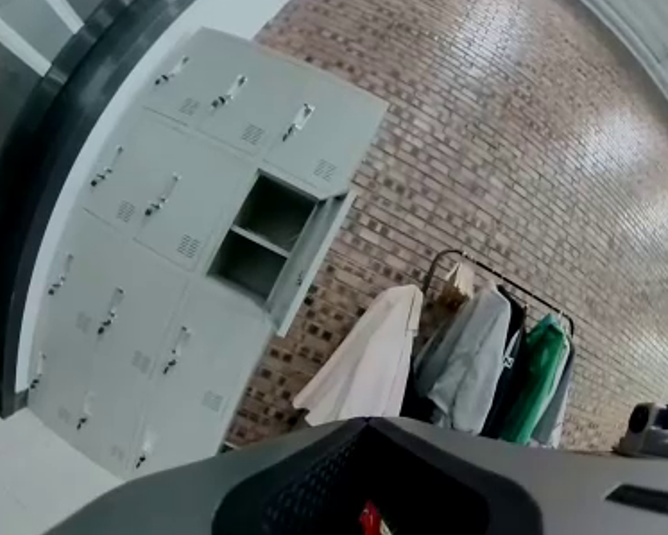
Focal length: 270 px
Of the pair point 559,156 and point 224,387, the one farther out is point 559,156.
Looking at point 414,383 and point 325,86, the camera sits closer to point 325,86.
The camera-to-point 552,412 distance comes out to 94.5 centimeters.
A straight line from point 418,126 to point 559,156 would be 117.3 centimeters long.
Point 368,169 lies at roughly 138.9 centimeters from the camera.
